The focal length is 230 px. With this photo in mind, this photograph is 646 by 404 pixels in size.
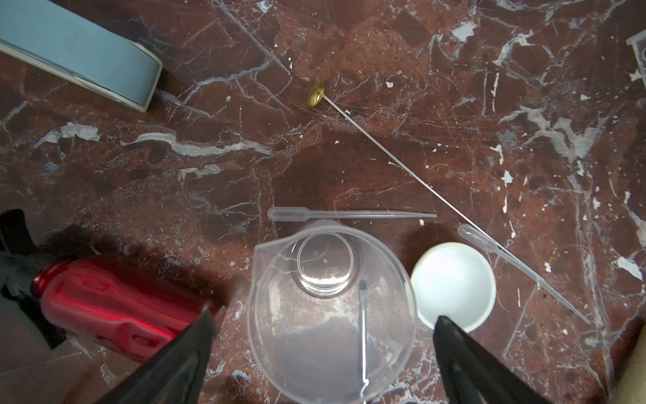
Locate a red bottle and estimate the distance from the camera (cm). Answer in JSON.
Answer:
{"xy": [115, 304], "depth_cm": 15.3}

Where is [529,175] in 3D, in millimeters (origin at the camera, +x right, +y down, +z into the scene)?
(182, -21, 198)

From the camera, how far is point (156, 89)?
0.629ft

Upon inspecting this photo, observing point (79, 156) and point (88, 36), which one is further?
point (79, 156)

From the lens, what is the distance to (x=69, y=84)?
0.624 feet

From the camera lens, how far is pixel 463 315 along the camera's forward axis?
0.179 m

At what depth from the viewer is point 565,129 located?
198mm

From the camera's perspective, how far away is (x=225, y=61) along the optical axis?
0.192 m

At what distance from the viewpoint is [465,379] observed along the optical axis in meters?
0.075

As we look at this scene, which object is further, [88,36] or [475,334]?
[475,334]

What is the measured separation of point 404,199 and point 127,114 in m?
0.245

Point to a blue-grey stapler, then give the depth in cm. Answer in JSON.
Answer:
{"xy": [70, 45], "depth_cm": 14.3}

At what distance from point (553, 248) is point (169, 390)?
283 millimetres

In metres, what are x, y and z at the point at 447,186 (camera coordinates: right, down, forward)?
(0.110, -0.012, 0.197)

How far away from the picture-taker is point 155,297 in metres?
0.161

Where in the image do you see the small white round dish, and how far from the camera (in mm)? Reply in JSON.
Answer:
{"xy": [454, 286], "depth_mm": 184}

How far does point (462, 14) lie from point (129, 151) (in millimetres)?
306

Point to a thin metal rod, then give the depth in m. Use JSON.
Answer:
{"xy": [381, 146], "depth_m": 0.191}

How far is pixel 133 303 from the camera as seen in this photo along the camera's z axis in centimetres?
15.4

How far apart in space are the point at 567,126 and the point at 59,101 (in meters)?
0.436
